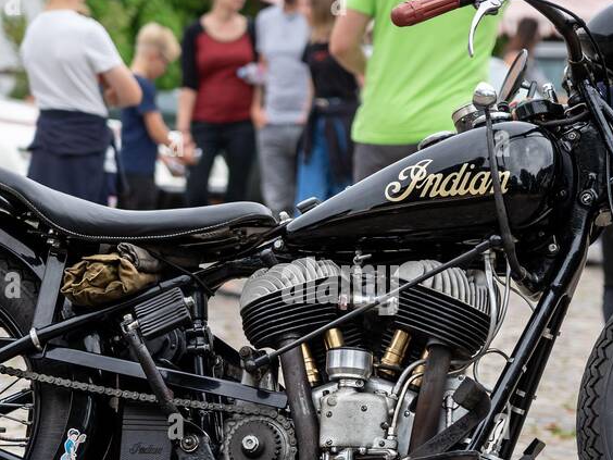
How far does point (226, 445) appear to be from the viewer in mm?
5063

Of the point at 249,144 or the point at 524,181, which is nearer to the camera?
the point at 524,181

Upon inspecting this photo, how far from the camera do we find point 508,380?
5010mm

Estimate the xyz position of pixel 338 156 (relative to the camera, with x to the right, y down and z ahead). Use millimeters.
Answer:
(192, -441, 13098)

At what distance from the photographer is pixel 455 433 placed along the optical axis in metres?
4.96

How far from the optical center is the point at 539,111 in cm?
508

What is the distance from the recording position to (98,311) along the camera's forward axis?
16.9 feet

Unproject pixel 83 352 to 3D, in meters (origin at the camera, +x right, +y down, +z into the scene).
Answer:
(-0.53, 0.29, 5.15)

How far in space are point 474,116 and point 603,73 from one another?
316 millimetres

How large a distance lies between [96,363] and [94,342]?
0.07 meters

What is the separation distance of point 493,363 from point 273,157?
8.20m

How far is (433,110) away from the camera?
27.9 ft

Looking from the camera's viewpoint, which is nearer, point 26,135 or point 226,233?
point 226,233

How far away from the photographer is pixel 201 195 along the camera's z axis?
1395 centimetres

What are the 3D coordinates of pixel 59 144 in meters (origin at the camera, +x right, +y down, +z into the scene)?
(-1.04, -0.36, 9.24)

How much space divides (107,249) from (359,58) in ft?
11.8

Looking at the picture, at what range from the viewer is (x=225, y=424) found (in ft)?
16.7

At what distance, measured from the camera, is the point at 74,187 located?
9.30 m

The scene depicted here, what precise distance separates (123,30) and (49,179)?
1643 cm

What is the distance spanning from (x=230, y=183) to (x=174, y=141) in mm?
3611

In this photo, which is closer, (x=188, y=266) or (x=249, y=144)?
(x=188, y=266)
